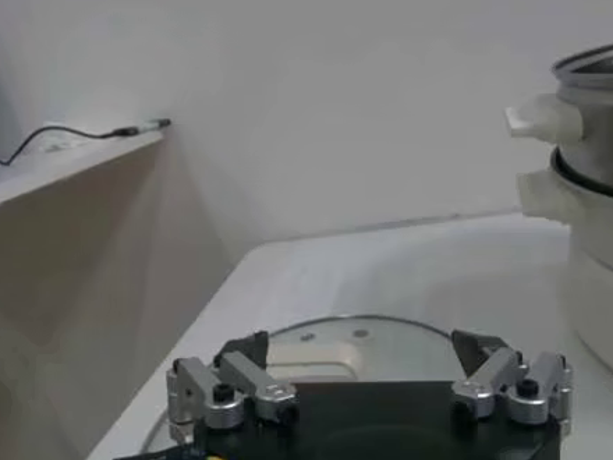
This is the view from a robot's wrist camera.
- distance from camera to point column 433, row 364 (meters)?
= 0.382
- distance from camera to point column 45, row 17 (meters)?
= 0.700
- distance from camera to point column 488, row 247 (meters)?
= 0.560
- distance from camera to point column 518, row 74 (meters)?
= 0.577
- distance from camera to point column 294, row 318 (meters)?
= 0.510
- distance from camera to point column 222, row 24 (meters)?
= 0.643
